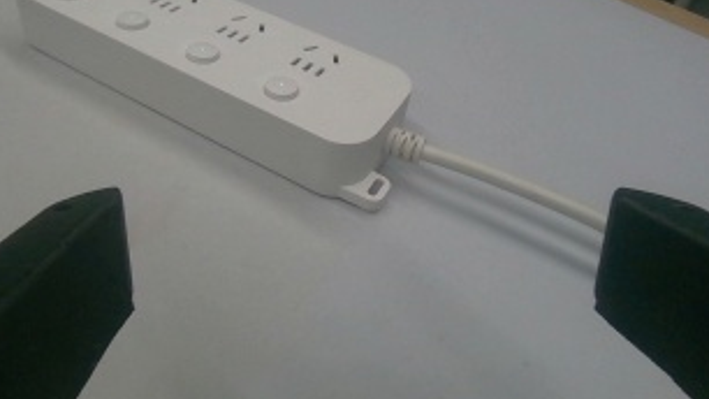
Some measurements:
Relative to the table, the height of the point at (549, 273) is 0 millimeters.
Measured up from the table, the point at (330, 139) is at 32 millimeters.
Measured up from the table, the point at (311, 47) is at 32 millimeters.
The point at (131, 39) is 31 millimeters above the table.
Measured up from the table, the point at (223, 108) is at 22 millimeters.
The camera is 161 millimeters above the table.
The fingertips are 78 millimeters off the table.
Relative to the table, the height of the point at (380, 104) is 32 millimeters.
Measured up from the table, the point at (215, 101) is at 25 millimeters.
